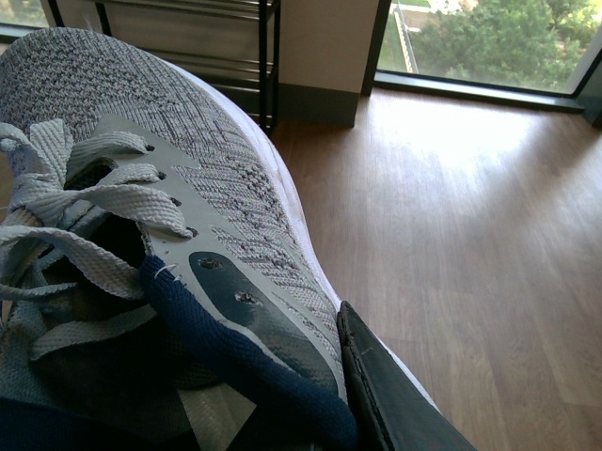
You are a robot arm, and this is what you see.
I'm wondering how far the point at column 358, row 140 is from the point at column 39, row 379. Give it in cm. Close to 114.3cm.
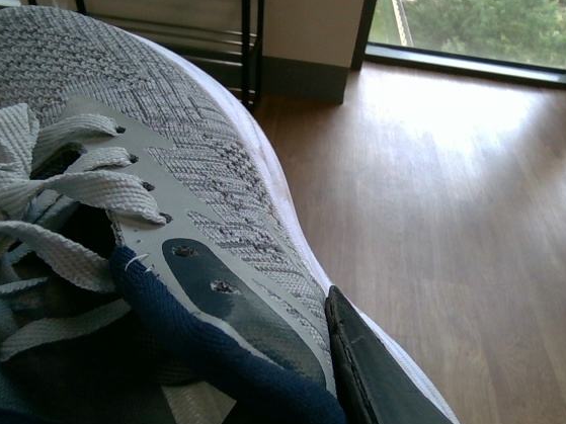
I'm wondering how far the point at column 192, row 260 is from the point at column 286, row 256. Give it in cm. Close to 2.6cm.
